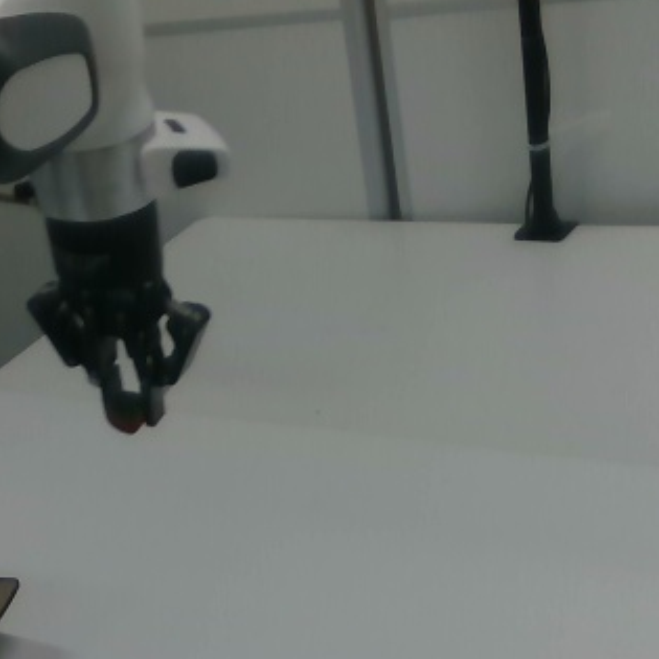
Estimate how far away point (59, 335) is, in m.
0.916
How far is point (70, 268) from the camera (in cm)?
84.1
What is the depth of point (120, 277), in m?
0.840
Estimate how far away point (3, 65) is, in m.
0.676
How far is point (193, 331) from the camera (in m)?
0.867
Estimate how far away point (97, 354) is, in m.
0.909
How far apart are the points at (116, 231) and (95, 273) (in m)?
0.033
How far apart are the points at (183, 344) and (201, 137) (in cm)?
14.0
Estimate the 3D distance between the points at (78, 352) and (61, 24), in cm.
27.0
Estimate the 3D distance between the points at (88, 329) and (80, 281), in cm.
5.8
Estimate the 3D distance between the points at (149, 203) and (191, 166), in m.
0.042
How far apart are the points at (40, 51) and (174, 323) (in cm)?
23.2
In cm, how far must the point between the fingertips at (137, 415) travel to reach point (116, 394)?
2.3
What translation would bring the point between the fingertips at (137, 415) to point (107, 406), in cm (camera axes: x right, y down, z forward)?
-2.1, -0.6, -1.0
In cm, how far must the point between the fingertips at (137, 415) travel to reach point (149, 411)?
2.6
